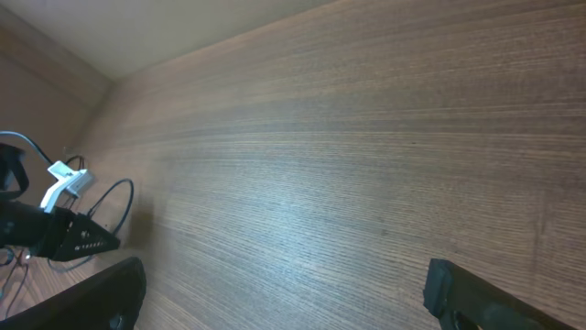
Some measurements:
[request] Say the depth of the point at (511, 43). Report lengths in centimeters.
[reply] Maybe 25.9cm.
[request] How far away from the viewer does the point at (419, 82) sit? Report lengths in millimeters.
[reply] Roughly 295mm.
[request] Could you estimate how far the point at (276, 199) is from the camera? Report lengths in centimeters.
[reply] It's 33.2cm away.
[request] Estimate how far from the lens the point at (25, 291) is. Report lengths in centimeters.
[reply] It's 61.1cm away.
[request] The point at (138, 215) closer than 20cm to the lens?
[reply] nope
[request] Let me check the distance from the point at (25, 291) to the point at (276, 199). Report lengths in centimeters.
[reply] Close to 64.4cm.
